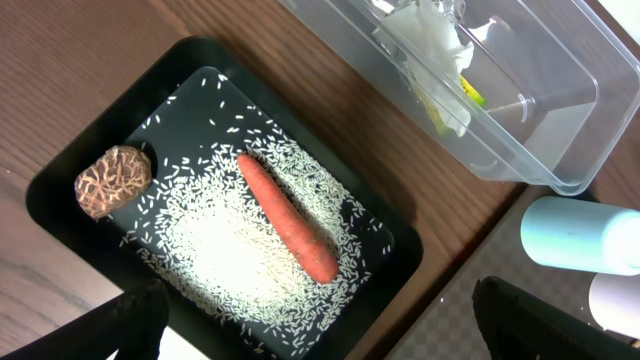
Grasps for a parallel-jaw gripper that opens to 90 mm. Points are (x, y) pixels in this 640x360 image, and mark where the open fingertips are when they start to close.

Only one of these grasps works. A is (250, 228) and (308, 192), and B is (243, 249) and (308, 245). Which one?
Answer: A

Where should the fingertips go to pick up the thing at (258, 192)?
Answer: [[263, 234], [304, 202]]

